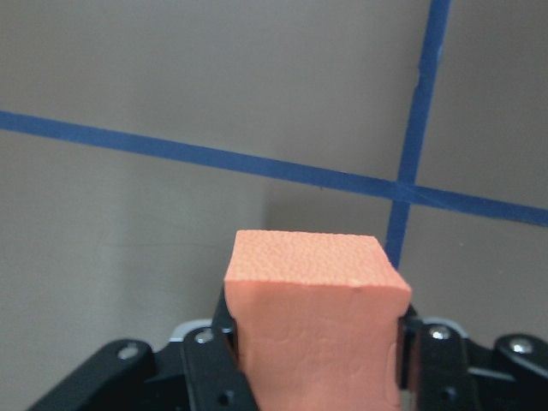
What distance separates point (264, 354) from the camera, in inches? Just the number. 5.0
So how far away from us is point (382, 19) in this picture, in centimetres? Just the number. 20.8
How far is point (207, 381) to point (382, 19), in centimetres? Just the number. 19.3
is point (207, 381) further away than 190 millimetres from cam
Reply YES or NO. NO
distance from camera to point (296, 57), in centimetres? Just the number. 21.1
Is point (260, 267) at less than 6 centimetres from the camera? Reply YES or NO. NO
